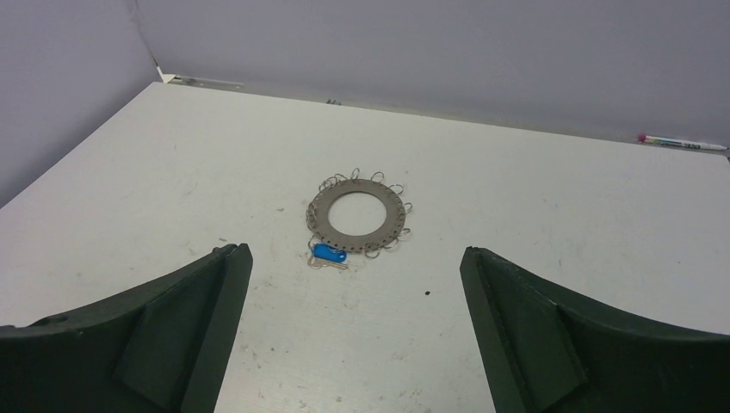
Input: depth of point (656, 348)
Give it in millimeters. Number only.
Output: 53
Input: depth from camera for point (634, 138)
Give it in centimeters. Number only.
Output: 66.0
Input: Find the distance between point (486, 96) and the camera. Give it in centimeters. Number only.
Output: 69.3
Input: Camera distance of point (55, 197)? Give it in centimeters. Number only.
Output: 60.7
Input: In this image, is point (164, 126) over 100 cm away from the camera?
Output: Nope
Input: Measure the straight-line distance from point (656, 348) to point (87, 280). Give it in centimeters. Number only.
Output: 60.9
